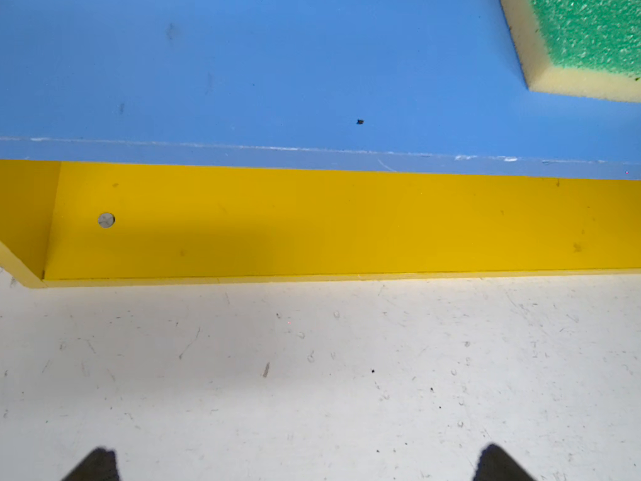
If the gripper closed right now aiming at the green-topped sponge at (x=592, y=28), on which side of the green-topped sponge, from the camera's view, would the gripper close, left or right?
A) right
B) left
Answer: B
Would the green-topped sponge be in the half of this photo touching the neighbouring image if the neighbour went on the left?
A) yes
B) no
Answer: B
